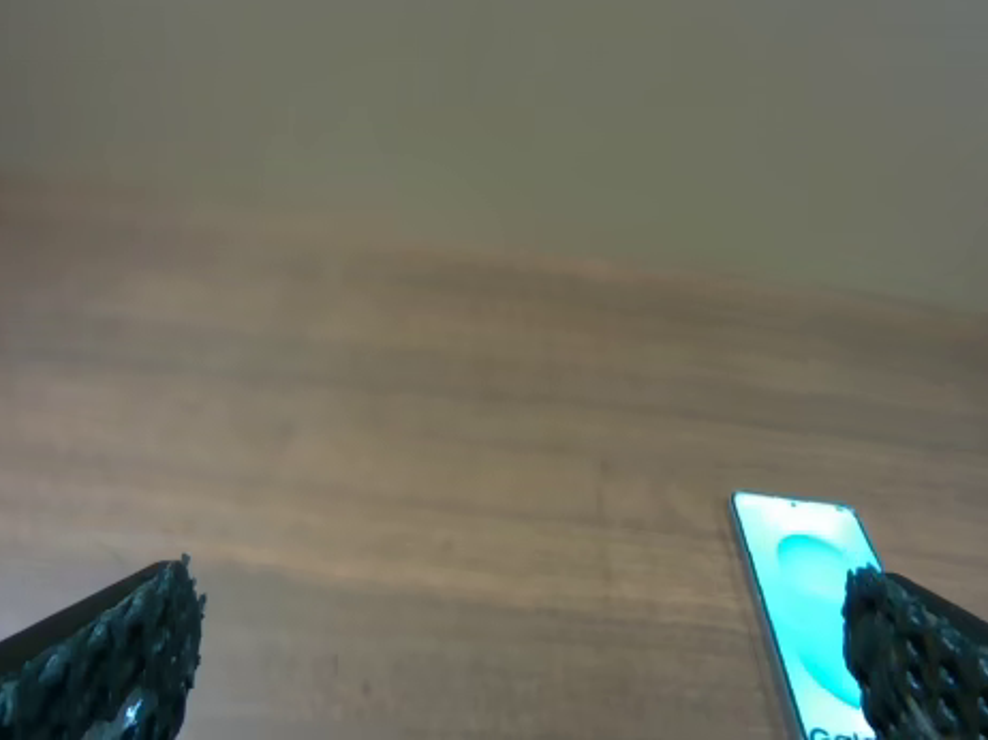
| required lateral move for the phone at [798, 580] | Right |
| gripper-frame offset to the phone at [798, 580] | Right by 11.9 cm; down by 15.7 cm; forward by 16.7 cm |
